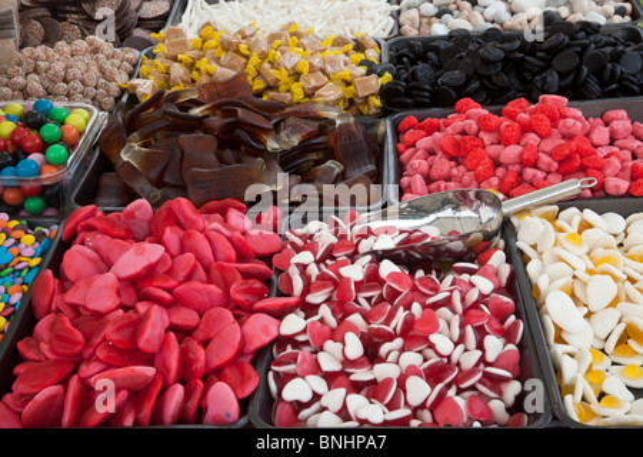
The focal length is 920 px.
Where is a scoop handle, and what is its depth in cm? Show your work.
Position in the image: (547, 194)
Edges: (503, 209), (596, 180)
Apparent size = √((596 − 503)² + (209 − 180)²) = 97 px
Physical size ≈ 8.7 cm
Depth = focal length × physical size ÷ apparent size = 920 × 8.7 ÷ 97 = 82.5 cm
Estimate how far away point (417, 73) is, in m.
1.040
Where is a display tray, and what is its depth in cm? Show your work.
Position in the image: (289, 207)
Edges: (72, 190), (389, 179)
Apparent size = √((389 − 72)² + (190 − 179)²) = 317 px
Physical size ≈ 32.4 cm
Depth = focal length × physical size ÷ apparent size = 920 × 32.4 ÷ 317 = 94.0 cm
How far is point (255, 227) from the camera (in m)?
0.832
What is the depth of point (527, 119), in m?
0.902
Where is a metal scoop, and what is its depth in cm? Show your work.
Position in the image: (459, 220)
Edges: (353, 229), (593, 183)
Apparent size = √((593 − 353)² + (229 − 183)²) = 244 px
Physical size ≈ 21.9 cm
Depth = focal length × physical size ÷ apparent size = 920 × 21.9 ÷ 244 = 82.6 cm
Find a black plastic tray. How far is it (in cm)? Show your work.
Position in the image: (525, 370)
Edges: (253, 399), (539, 359)
Apparent size = √((539 − 253)² + (399 − 359)²) = 289 px
Physical size ≈ 21.9 cm
Depth = focal length × physical size ÷ apparent size = 920 × 21.9 ÷ 289 = 69.7 cm
